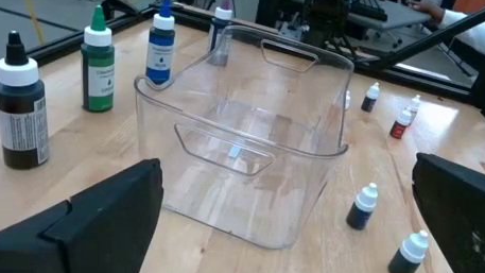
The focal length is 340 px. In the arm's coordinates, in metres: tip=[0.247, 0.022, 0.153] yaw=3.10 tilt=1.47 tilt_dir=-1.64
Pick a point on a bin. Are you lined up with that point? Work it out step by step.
Bin: pixel (250, 149)
Going straight down, the gripper lands: below the image
Error right in the image ~ 0.003 m
Error up in the image ~ 0.109 m
Image right, in the arm's axes = (cos(yaw), sin(yaw)) = (cos(3.10), sin(3.10)) = (-0.999, 0.042)
Image up, in the arm's axes = (-sin(yaw), cos(yaw)) = (-0.042, -0.999)
Move = error right * image right + error up * image up = 0.003 * (-0.999, 0.042) + 0.109 * (-0.042, -0.999) = (-0.008, -0.109) m
Target = tip + move = (0.247, 0.022) + (-0.008, -0.109) = (0.239, -0.087) m
Length of the move = sqrt((-0.008)**2 + (-0.109)**2) = 0.109 m
Lined up (within 0.02 m)? 0.109 >= 0.02, so no
